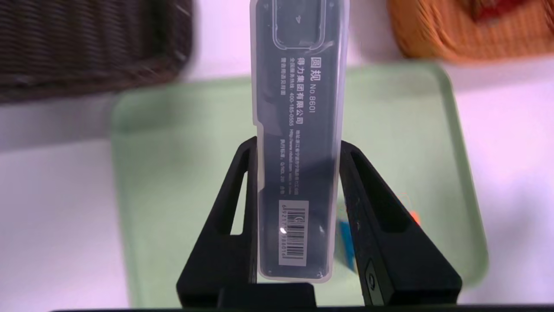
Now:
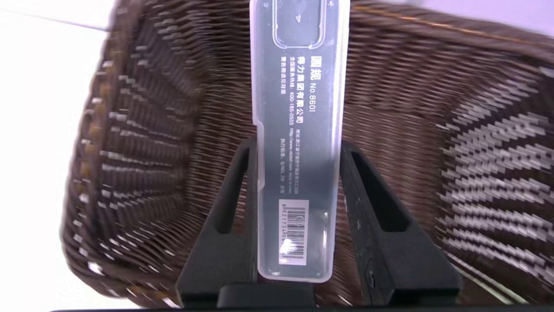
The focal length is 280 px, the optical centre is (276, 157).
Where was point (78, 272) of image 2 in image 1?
out of view
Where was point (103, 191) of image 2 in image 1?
out of view
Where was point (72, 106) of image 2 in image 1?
out of view
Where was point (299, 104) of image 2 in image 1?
moved
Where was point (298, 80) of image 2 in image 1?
moved
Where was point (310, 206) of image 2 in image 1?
moved
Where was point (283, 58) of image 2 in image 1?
moved
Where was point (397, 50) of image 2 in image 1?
out of view
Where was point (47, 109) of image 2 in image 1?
out of view
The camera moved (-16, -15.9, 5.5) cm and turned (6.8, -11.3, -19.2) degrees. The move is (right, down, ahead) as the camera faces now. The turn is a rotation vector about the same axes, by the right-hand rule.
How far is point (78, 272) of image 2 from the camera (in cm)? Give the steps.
Match in image 1: out of view, so can't triangulate
Estimated depth ≈ 14.9 cm
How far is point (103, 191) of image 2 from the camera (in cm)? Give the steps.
Match in image 1: out of view, so can't triangulate
Estimated depth ≈ 16.3 cm
